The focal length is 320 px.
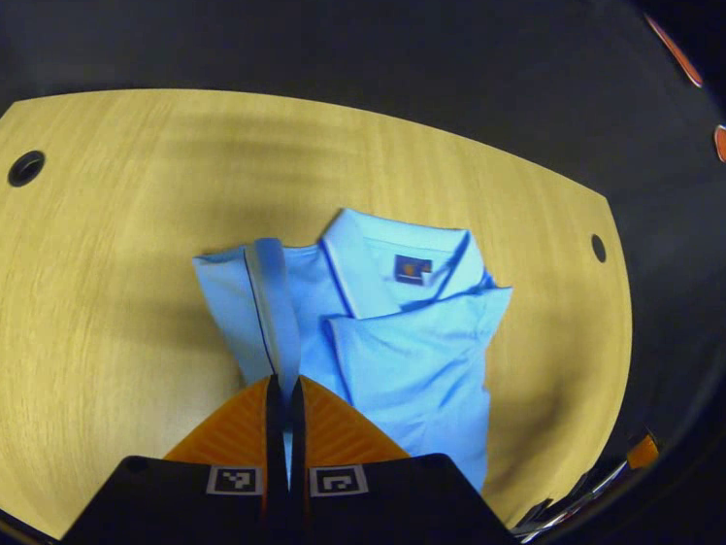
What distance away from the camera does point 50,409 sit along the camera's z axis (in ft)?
0.463

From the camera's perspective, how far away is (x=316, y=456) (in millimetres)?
82

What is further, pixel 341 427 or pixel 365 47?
pixel 365 47

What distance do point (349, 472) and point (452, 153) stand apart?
40.4 cm

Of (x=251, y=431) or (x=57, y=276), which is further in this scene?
(x=57, y=276)

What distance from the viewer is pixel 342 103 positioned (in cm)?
33.1

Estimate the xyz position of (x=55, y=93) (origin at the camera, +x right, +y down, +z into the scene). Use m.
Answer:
(-0.408, -0.286, 0.195)

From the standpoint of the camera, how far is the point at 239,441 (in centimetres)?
8.4

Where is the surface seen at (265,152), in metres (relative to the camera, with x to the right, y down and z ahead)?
(-0.097, -0.142, 0.288)

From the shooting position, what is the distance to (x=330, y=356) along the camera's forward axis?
0.800ft

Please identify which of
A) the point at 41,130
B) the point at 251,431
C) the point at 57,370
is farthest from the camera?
the point at 41,130

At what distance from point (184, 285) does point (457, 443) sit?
12.30 inches

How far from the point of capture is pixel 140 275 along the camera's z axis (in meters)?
0.210

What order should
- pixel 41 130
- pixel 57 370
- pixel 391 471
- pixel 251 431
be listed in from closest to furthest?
1. pixel 391 471
2. pixel 251 431
3. pixel 57 370
4. pixel 41 130

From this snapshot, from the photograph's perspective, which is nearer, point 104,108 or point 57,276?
point 57,276

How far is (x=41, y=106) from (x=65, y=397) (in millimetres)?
444

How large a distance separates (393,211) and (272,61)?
0.741 feet

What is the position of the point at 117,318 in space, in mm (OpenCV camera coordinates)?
(-194, 48, 193)

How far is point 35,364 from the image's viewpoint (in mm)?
146

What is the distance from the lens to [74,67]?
0.549ft

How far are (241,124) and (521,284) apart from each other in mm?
386

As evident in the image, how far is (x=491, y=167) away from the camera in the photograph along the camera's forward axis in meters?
0.392

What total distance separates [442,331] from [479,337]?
0.160 feet
